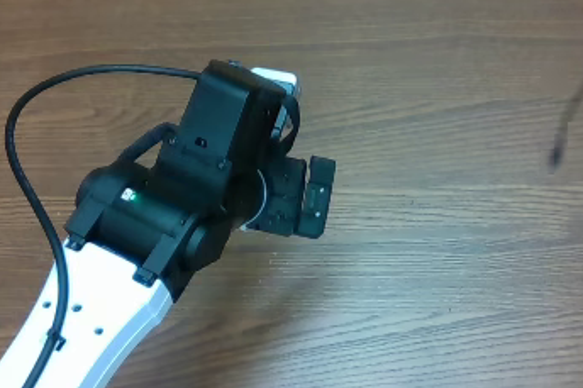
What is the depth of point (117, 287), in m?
0.437
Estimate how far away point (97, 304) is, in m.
0.433
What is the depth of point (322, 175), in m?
0.643
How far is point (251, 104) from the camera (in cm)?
50.7
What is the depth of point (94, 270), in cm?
44.1
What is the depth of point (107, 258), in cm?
44.4
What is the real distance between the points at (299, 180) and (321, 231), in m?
0.051
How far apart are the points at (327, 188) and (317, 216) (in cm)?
2.5
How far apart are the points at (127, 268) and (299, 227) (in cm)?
22.6
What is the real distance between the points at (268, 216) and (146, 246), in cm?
19.4
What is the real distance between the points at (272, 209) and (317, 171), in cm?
5.0
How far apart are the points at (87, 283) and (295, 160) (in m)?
0.227
